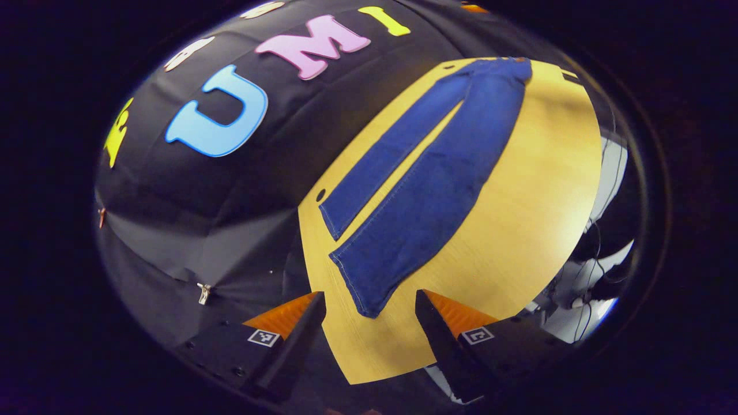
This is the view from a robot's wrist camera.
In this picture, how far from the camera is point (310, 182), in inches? Looks like 27.4 inches.
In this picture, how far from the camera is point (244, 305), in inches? Looks like 20.0 inches.
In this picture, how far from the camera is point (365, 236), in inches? Looks like 13.9 inches.
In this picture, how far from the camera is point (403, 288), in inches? Looks like 9.8 inches.
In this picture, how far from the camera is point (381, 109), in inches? Looks like 24.9 inches.
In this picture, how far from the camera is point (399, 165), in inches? Looks like 15.6 inches.
